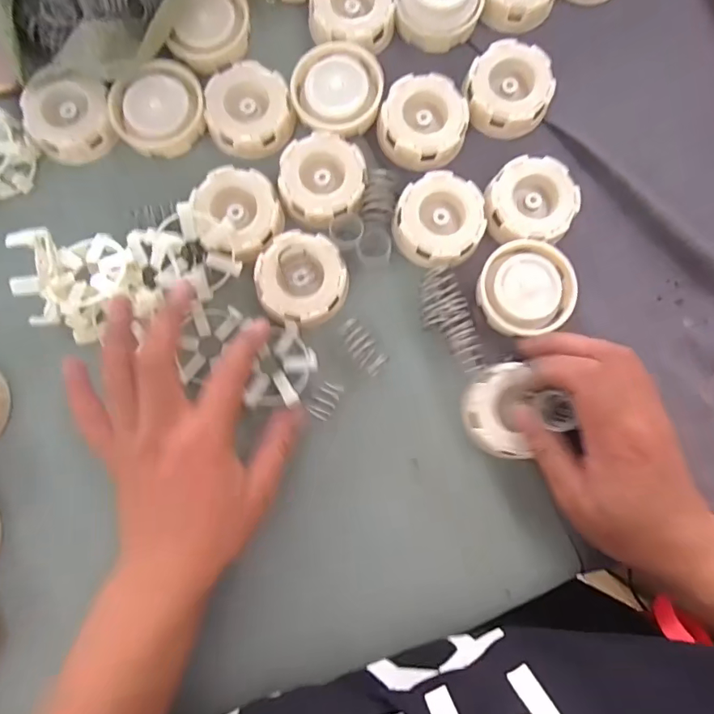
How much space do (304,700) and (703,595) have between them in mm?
227

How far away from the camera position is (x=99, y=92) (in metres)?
0.319

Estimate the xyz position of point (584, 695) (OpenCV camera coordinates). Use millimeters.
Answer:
(98, 145, 201)

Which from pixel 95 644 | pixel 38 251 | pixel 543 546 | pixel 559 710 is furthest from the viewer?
pixel 543 546

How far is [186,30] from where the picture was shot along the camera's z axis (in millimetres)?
326

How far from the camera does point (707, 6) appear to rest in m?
0.357

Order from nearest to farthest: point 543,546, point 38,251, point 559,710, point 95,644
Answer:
point 559,710
point 95,644
point 38,251
point 543,546

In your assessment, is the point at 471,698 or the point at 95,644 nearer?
the point at 471,698

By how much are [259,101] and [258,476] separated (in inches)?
10.11

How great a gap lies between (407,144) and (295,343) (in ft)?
0.514

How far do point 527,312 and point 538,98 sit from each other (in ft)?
0.494

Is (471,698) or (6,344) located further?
(6,344)

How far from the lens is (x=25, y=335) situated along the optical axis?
1.066 feet

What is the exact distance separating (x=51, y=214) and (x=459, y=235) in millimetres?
290

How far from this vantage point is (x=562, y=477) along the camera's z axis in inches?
11.04

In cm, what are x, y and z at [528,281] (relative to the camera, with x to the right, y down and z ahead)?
(11.5, -5.1, 31.5)

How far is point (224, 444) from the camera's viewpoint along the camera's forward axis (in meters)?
0.274

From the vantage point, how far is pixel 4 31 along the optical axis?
29.3 centimetres

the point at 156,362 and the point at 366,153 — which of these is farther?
the point at 366,153

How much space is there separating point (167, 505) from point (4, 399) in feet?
0.486

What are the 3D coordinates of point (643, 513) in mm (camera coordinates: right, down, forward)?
(157, 86, 258)

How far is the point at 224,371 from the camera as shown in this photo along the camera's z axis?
278 millimetres

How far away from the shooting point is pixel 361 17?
0.328 metres
